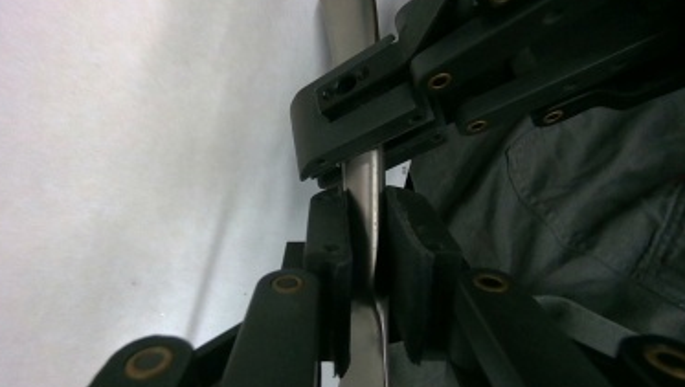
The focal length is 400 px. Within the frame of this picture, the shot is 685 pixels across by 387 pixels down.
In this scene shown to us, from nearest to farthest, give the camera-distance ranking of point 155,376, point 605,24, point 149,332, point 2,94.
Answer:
point 155,376 < point 605,24 < point 2,94 < point 149,332

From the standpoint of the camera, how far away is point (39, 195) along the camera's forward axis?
114 mm

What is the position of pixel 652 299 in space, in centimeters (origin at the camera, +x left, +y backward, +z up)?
(-16.8, -21.9, -5.8)

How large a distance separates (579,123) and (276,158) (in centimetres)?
19.6

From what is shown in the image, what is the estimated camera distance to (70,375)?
0.399ft

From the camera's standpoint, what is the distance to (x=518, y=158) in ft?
0.78

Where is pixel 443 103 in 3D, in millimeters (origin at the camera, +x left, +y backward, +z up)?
(-23, -90, 20)

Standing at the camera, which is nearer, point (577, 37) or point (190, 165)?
point (577, 37)

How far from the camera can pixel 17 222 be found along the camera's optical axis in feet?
0.37

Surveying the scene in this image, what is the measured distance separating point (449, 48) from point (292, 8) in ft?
0.28

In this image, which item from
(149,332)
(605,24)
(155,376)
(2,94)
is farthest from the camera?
(149,332)

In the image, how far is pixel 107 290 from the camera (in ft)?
0.41

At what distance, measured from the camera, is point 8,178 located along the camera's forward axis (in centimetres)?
11.1

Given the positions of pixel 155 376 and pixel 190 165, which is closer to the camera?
pixel 155 376

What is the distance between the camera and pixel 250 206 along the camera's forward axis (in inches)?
5.48

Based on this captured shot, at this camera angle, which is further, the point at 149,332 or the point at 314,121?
the point at 149,332

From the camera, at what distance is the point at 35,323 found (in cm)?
11.7

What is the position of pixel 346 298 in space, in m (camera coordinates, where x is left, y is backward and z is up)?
(-0.001, -0.072, -0.019)

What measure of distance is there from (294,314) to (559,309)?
0.619 feet

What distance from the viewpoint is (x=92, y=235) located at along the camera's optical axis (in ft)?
0.40

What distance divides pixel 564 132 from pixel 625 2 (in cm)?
18.2

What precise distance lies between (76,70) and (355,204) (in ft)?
0.31

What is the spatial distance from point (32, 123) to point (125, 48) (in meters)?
0.04
